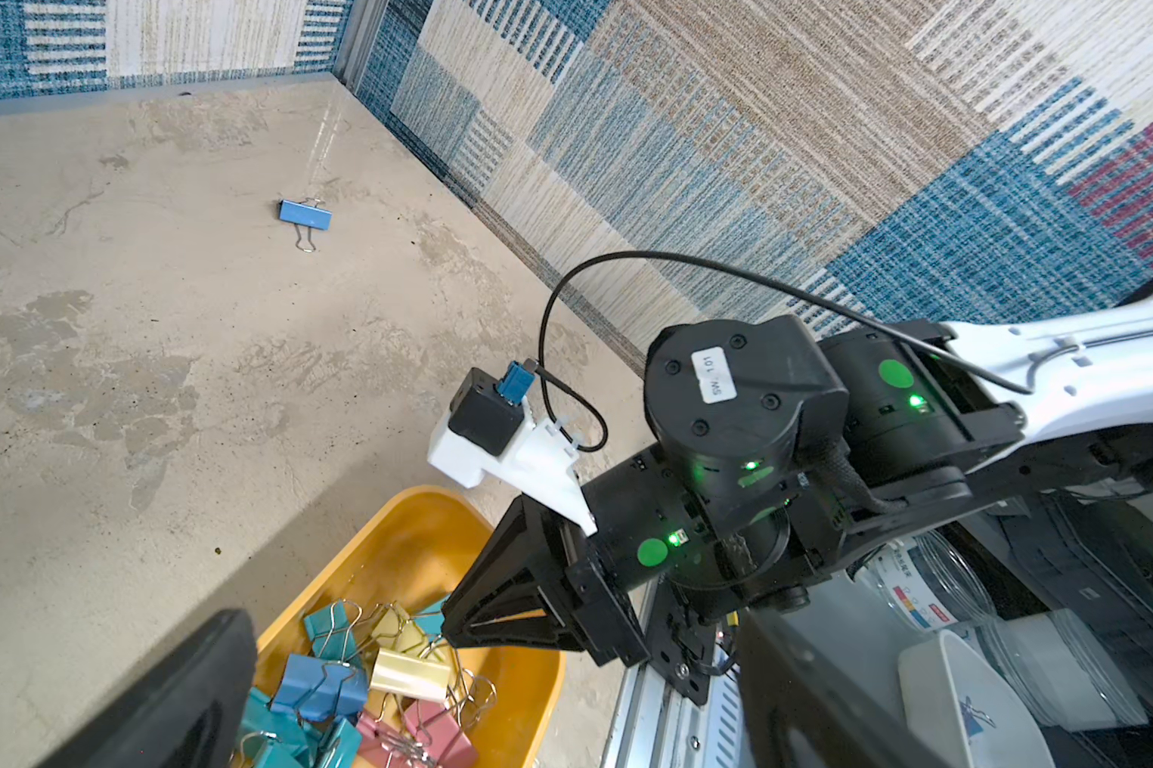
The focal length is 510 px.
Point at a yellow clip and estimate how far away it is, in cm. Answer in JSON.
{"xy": [411, 676], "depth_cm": 30.7}
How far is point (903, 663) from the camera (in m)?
0.61
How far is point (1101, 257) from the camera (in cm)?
48.1
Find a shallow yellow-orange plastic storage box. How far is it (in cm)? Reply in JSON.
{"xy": [406, 560], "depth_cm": 39.7}
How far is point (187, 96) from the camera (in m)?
0.56
